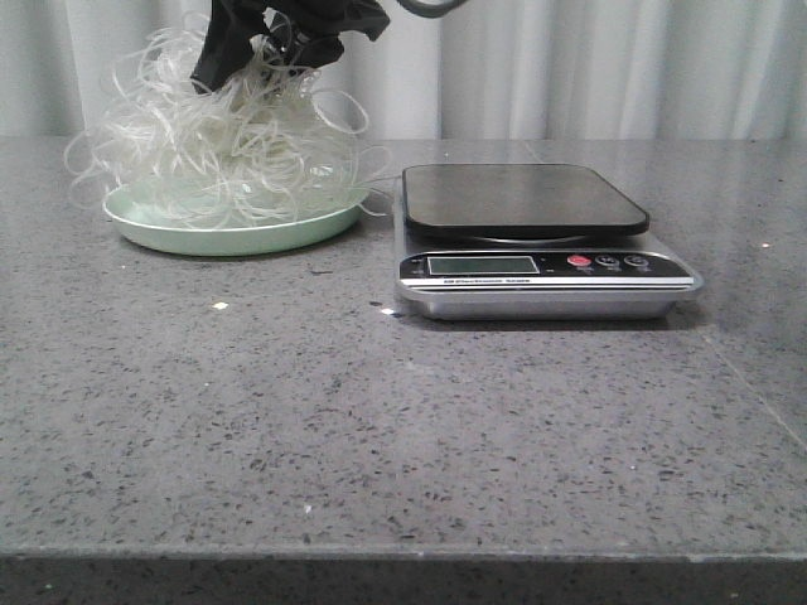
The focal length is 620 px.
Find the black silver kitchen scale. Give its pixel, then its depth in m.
(512, 240), 0.340 m
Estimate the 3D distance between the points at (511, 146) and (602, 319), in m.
0.512
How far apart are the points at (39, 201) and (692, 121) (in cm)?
86.4
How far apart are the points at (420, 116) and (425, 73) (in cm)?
4.9
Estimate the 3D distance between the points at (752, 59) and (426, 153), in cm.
39.7
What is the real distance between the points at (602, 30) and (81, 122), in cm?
70.1
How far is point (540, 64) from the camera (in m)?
0.730
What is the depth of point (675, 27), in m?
0.773
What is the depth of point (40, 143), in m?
0.793
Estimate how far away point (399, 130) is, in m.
0.770
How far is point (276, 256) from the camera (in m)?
0.384
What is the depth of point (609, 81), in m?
0.793
